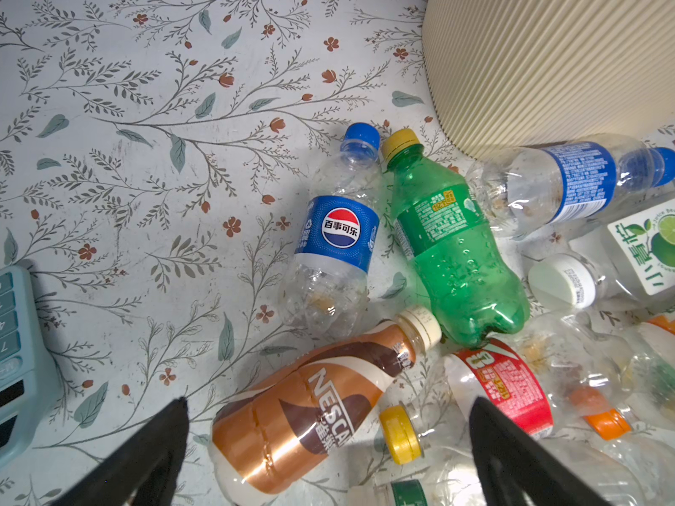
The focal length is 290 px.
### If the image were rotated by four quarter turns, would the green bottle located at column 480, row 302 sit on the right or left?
right

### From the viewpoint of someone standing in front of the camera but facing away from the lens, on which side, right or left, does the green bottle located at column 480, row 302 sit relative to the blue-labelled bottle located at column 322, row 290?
right

